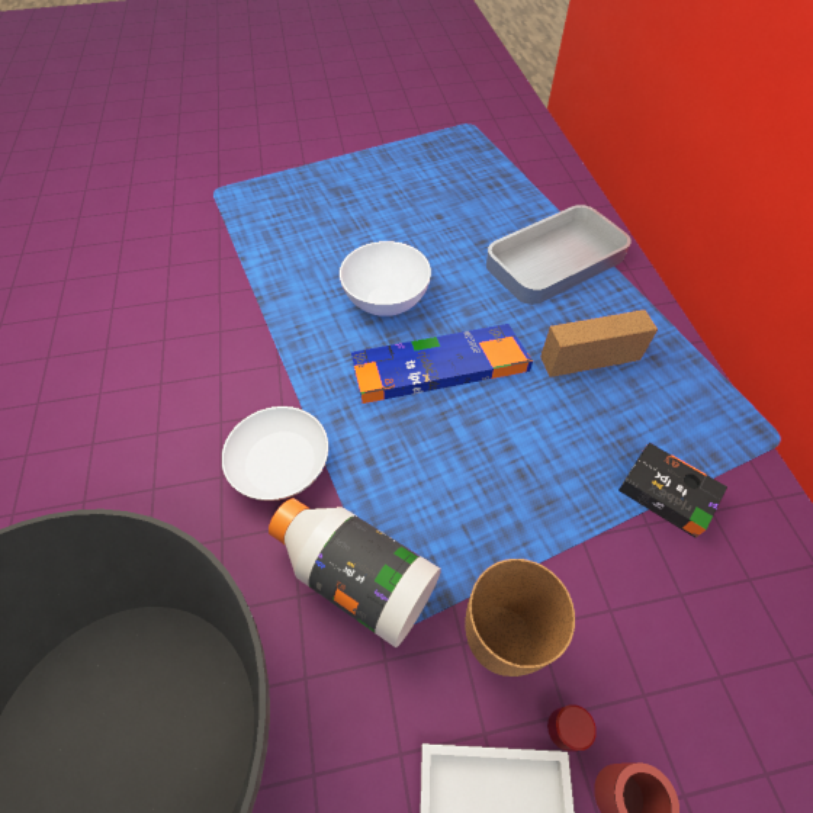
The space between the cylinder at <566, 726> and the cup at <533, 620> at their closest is 26 millimetres.
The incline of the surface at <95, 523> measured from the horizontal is 83 deg.
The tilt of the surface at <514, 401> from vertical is 90 deg.
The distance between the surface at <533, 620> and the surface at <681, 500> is 147 millimetres.
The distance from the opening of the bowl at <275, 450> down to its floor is 18 millimetres.
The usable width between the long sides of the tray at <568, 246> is 75 millimetres.
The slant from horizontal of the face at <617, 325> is 0 deg.
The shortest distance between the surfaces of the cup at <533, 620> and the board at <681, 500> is 125 millimetres.
